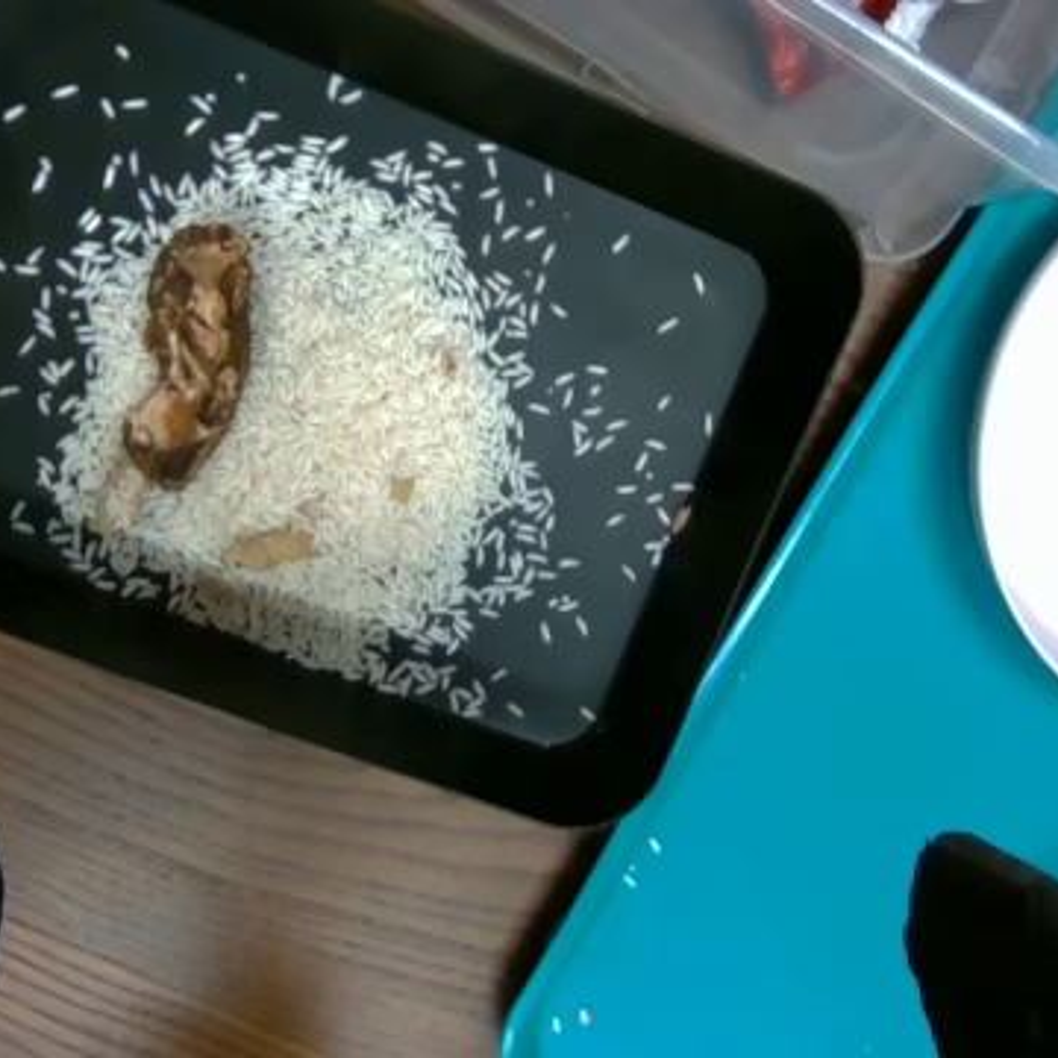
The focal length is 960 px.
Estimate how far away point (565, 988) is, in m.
0.315
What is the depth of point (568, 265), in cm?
28.4
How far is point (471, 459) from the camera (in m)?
0.289
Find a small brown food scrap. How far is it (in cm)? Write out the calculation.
Position in the image: (198, 327)
Opposite edges: (172, 489), (212, 225)
Apparent size = sqrt((212 - 172)^2 + (489 - 225)^2) = 267 px
Real size ≈ 7.3 cm
Distance = focal length * real size / apparent size = 960 * 7.3 / 267 = 26.2 cm
